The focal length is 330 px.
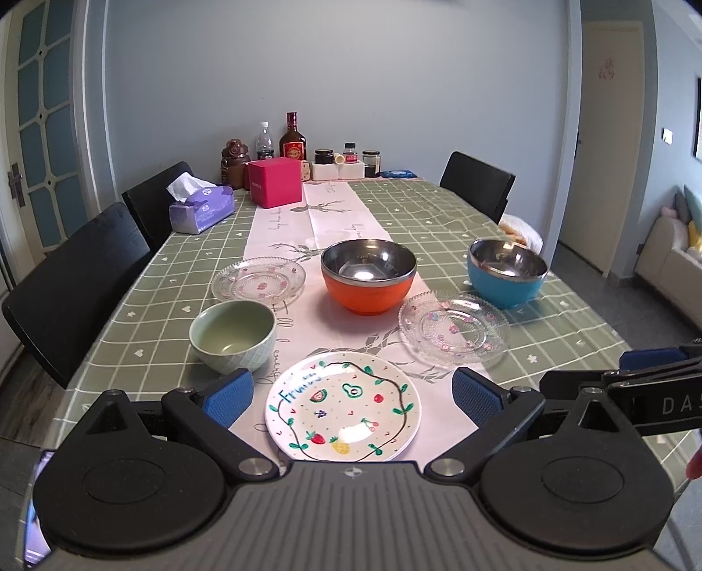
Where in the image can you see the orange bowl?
[369, 275]

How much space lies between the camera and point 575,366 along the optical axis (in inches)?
13.65

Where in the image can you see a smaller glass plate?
[258, 281]

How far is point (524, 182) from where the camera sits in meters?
1.372

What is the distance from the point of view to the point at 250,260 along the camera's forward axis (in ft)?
1.897

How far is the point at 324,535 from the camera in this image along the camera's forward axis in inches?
1.67

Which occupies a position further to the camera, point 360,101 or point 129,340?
point 360,101

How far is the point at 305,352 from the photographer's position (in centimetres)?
38.3

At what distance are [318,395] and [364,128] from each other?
111.0 centimetres

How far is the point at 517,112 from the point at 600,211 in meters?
1.580

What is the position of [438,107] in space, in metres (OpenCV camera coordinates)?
(0.353, -0.752, 1.144)

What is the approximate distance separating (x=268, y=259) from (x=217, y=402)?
19.51 inches

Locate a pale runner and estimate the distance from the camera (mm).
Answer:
(334, 211), 825 mm

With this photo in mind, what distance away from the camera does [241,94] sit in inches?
39.16

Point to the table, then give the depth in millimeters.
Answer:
(439, 220), 778 millimeters

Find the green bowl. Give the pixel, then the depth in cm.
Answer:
[233,336], 37.5 cm

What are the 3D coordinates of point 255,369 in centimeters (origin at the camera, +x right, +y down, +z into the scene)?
(-10.4, 8.2, 33.6)

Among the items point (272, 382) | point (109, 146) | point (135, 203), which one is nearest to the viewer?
point (272, 382)

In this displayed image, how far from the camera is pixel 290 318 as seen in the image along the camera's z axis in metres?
0.438

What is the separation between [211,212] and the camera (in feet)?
2.382

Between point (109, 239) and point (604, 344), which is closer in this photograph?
point (604, 344)

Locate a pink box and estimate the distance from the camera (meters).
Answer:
[275, 182], 0.834 meters

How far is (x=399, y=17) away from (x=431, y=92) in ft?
1.144
